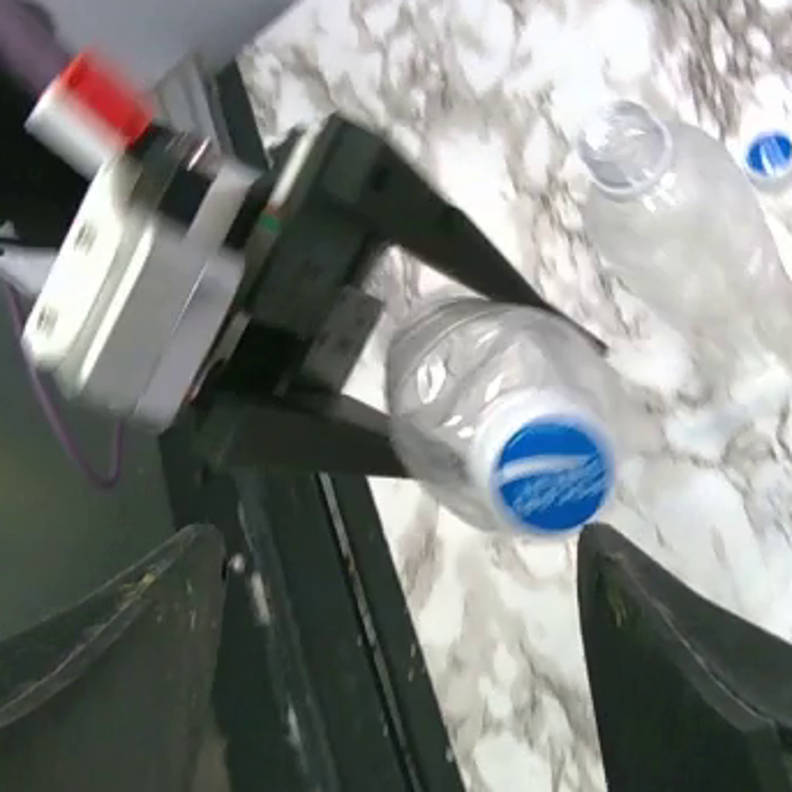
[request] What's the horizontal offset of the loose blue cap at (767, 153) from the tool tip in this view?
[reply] Right by 190 mm
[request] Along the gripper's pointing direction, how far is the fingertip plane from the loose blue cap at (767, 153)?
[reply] 350 mm
